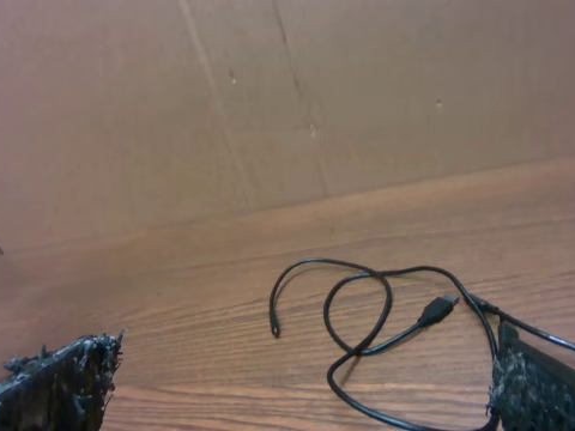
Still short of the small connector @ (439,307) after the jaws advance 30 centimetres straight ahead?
No
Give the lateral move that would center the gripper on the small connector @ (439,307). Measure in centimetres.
11.7 centimetres right
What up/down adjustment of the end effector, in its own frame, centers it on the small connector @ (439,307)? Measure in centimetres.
15.0 centimetres down
